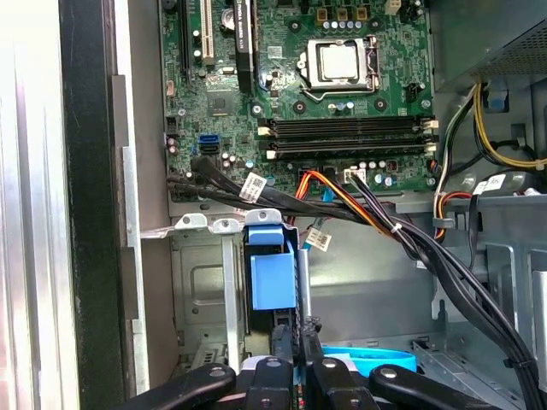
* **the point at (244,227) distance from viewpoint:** 16.6 centimetres
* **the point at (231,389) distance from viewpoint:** 10.2 centimetres
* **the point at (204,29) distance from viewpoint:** 28.8 centimetres
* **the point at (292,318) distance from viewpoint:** 16.8 centimetres
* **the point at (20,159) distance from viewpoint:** 30.6 centimetres
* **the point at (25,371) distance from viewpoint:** 30.5 centimetres
